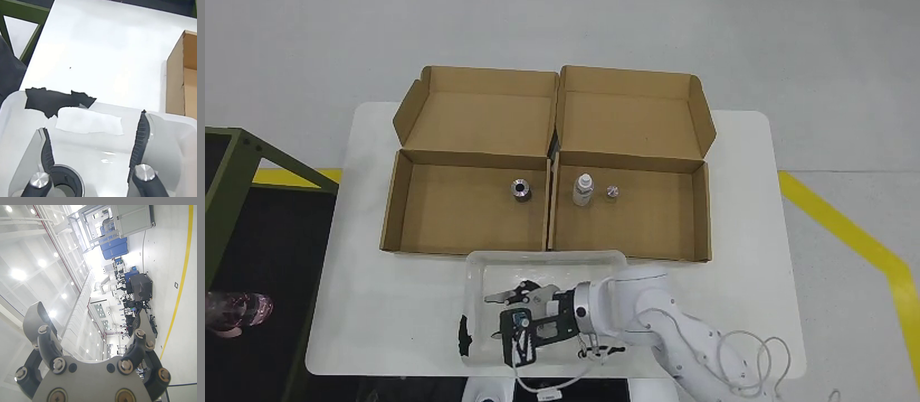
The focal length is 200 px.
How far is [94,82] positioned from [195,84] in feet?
0.59

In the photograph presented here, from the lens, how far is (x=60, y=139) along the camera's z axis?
0.27m

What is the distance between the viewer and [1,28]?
73.2 cm

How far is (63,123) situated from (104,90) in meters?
0.12

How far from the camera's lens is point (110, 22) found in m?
0.43

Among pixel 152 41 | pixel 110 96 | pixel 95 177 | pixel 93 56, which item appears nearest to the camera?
pixel 95 177

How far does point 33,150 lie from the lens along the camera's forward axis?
0.10 m

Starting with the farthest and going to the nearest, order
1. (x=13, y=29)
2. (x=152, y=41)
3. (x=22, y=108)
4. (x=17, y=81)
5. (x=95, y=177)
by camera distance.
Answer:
(x=13, y=29) → (x=17, y=81) → (x=152, y=41) → (x=95, y=177) → (x=22, y=108)

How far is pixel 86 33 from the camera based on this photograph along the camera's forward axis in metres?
0.41

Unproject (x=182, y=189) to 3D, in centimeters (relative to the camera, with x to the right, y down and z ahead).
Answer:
(8.7, 9.5, 19.3)

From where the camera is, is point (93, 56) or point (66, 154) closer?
point (66, 154)

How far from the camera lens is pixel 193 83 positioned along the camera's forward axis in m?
0.35

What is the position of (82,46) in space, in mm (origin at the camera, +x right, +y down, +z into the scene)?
(-31, -95, 386)

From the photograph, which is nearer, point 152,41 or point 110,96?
point 110,96

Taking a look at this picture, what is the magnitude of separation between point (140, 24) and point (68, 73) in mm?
198

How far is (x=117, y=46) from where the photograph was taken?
15.52 inches

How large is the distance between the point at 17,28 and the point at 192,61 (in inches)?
45.52

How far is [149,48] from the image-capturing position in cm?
39.9

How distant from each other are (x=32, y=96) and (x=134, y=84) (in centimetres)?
19.8

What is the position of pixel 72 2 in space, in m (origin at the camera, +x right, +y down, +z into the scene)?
(-0.057, -0.204, 0.453)

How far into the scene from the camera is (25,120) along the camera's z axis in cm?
23.9

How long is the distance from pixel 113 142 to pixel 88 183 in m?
0.07
